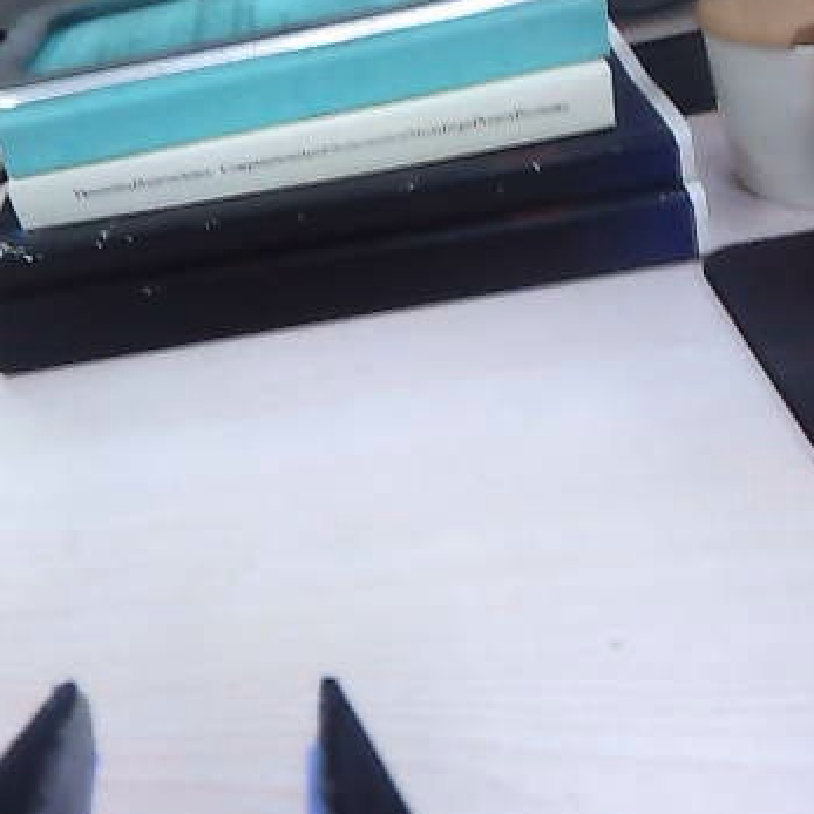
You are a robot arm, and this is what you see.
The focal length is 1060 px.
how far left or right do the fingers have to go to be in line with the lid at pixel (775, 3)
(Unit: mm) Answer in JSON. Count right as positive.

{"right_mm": 181}

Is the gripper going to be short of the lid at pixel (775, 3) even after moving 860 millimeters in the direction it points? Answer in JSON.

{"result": false}

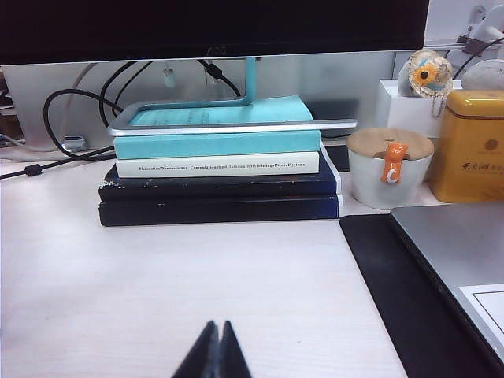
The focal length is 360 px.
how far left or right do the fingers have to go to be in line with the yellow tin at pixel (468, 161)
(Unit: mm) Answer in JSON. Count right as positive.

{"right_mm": 260}

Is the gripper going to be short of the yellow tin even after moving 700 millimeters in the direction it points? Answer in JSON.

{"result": false}

